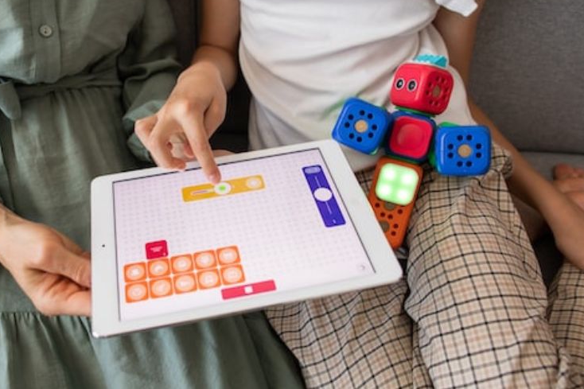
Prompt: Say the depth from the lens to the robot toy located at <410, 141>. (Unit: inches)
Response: The camera is separated from the robot toy located at <410, 141> by 25.5 inches.

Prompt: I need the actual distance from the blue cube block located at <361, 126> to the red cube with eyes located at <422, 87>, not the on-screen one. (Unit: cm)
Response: Going straight from the blue cube block located at <361, 126> to the red cube with eyes located at <422, 87> covers 6.0 centimeters.

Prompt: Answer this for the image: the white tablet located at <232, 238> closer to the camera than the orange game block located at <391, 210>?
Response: yes

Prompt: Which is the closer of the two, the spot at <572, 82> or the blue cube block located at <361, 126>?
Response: Between the blue cube block located at <361, 126> and the spot at <572, 82>, the nearer to the camera turns out to be the blue cube block located at <361, 126>.

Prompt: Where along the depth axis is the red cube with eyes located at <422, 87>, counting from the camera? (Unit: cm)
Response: In camera coordinates, the red cube with eyes located at <422, 87> has a depth of 62.2 centimeters.

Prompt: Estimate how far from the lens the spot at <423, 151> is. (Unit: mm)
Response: From where the picture was taken, the spot at <423, 151> is about 641 millimeters away.

